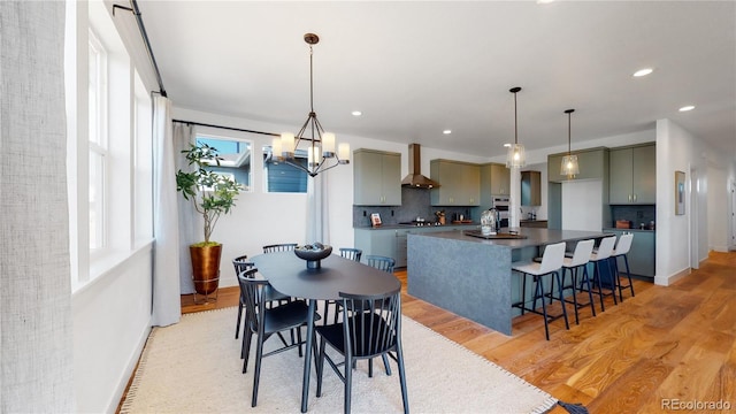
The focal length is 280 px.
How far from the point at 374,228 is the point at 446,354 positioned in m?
3.04

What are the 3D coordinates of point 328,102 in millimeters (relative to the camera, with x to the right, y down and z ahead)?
(-510, -1337, 3625)

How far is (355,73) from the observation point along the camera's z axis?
2.83 metres

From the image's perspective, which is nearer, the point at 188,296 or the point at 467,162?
the point at 188,296

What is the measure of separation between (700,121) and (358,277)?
19.7 ft

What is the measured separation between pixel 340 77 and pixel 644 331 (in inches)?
154

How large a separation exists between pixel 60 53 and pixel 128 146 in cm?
194

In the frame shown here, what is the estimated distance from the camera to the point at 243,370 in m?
2.05

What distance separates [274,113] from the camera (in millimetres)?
4047

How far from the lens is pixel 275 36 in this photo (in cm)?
225

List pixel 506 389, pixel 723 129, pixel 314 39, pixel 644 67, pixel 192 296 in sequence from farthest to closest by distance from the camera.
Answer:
pixel 723 129 → pixel 192 296 → pixel 644 67 → pixel 314 39 → pixel 506 389

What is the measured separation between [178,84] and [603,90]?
15.7 feet

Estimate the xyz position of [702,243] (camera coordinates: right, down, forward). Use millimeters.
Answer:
(6935, 752, 5859)

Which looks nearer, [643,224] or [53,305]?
[53,305]

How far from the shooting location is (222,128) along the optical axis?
13.5ft

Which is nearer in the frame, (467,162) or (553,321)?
(553,321)

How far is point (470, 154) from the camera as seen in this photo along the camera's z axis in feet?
23.3

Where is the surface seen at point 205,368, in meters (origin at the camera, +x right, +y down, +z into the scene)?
(-1.21, 1.20, 2.10)

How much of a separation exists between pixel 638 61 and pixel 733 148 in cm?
672

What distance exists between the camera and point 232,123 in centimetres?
423

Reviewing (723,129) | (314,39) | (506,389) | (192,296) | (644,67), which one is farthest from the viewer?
(723,129)

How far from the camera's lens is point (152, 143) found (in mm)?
2807

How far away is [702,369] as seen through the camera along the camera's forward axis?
83.6 inches
